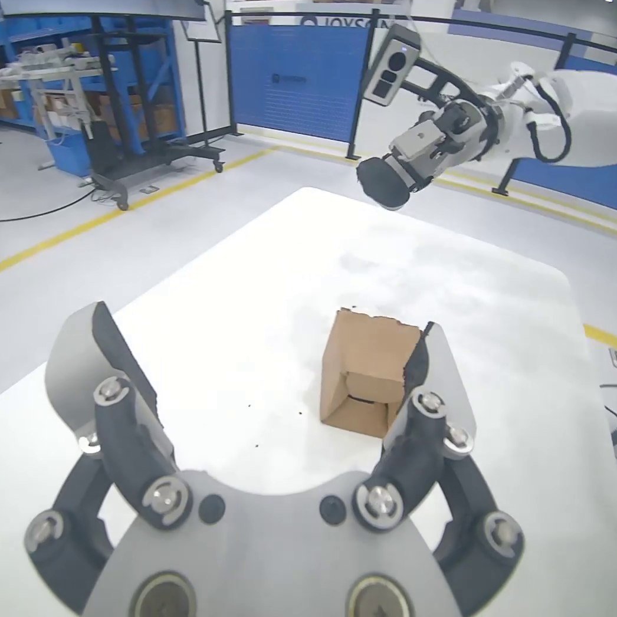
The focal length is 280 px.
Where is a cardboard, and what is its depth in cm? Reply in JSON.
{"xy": [367, 351], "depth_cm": 24.1}
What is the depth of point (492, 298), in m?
0.449
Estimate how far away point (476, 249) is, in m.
0.555
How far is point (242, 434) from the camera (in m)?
0.267
